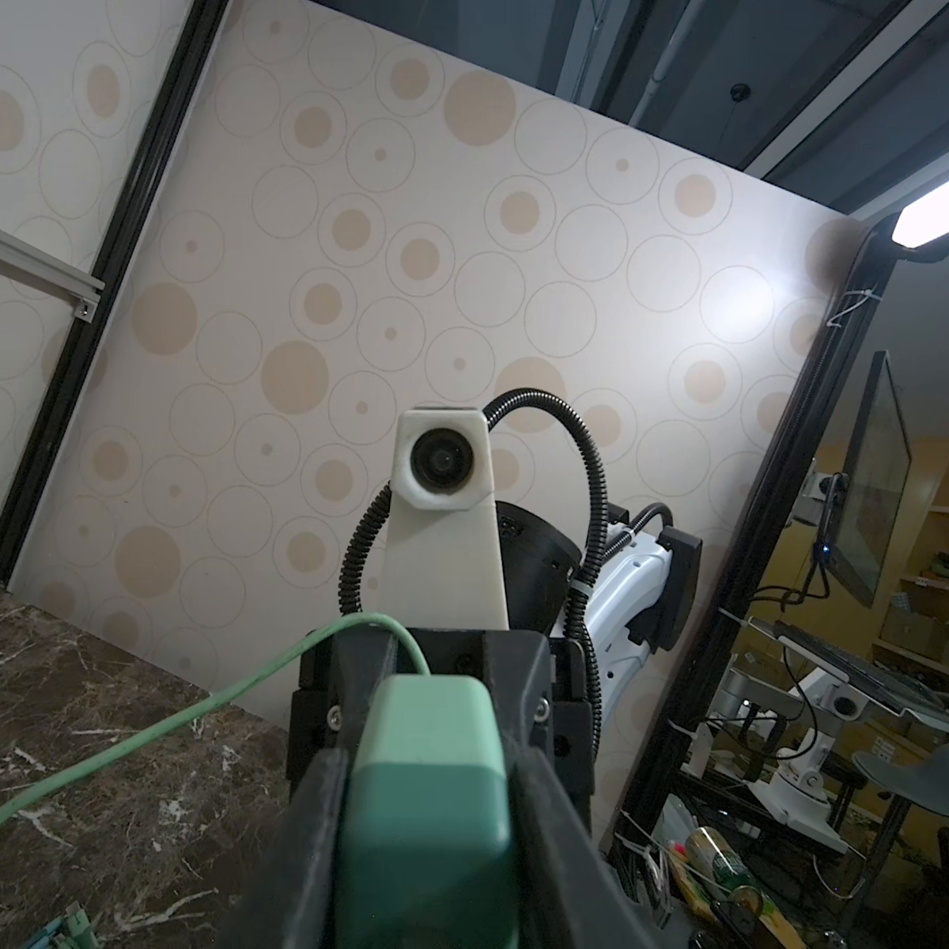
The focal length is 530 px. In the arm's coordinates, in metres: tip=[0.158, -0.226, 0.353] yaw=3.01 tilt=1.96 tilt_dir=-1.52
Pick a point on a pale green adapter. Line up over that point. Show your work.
Pale green adapter: at (428, 845)
Going straight down, the gripper lands at: (419, 781)
Error right in the picture ≈ 0.000 m
Error up in the picture ≈ -0.018 m
Picture right, in the arm's axes = (cos(yaw), sin(yaw)) = (cos(3.01), sin(3.01)) = (-0.991, 0.131)
Picture up, in the arm's axes = (-sin(yaw), cos(yaw)) = (-0.131, -0.991)
Move = error right × picture right + error up × picture up = 0.000 × (-0.991, 0.131) + (-0.018) × (-0.131, -0.991) = (0.002, 0.018) m
Goal = tip + move = (0.158, -0.226) + (0.002, 0.018) = (0.160, -0.208) m
Length of the move = √(0.002² + 0.018²) = 0.018 m
Already lined up (within 0.02 m)? 0.018 < 0.02, so yes
